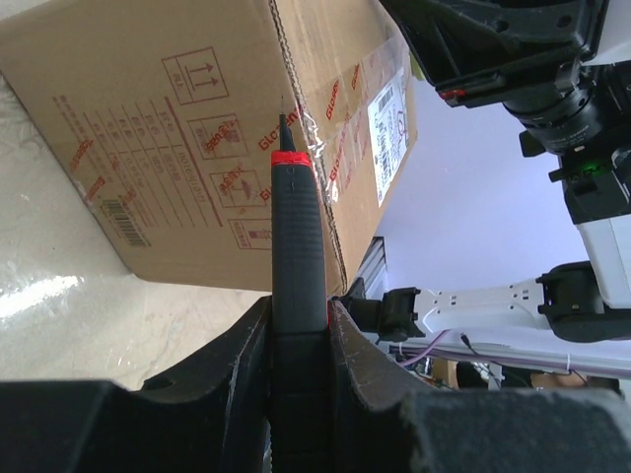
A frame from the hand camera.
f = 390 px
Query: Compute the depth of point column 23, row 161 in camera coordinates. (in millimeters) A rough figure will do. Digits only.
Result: 236
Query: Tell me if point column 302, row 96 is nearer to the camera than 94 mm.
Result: no
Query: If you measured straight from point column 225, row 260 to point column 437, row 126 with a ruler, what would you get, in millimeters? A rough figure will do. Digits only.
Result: 717
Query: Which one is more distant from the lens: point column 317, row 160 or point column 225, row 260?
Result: point column 225, row 260
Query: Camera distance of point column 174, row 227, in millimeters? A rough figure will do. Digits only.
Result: 248
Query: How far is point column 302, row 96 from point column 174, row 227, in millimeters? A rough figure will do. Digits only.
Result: 129
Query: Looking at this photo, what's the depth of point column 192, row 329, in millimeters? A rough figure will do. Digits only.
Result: 374
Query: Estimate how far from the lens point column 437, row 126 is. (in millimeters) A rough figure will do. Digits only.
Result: 837
